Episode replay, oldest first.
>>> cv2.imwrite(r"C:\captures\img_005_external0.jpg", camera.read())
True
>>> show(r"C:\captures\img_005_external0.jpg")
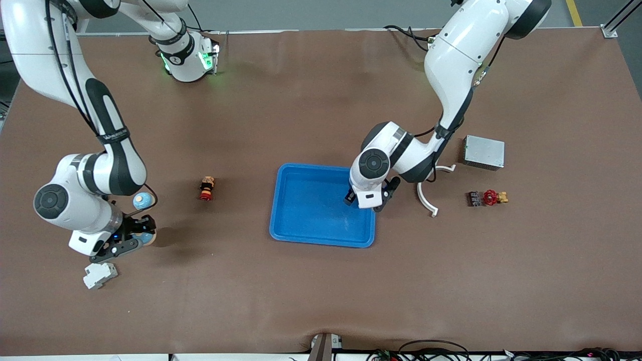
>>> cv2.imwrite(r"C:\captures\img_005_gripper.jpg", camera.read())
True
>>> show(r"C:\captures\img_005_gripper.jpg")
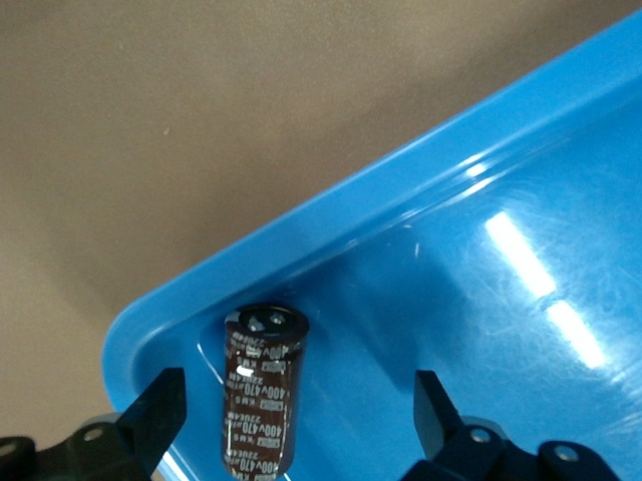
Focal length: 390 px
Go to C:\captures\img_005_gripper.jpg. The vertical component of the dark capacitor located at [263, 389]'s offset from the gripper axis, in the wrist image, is 1.7 centimetres up.
